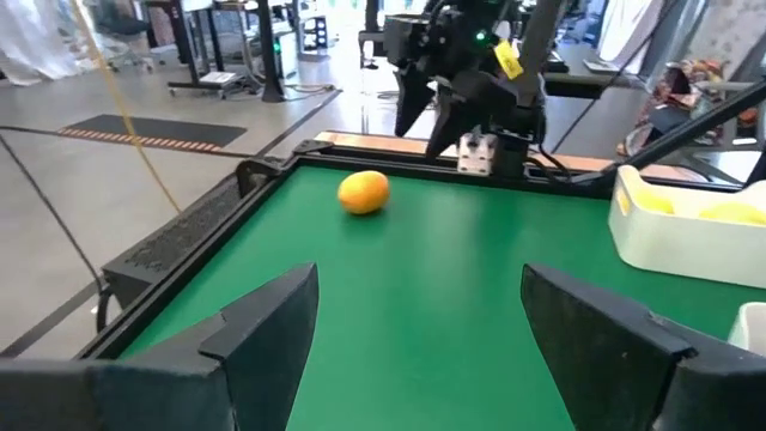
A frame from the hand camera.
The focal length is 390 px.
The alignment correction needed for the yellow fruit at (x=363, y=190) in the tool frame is 44 mm to the left and 91 mm down.
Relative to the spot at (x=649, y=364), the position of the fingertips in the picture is higher.
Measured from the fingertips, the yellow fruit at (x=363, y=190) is 436 mm away.
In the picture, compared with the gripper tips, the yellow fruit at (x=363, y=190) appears higher.
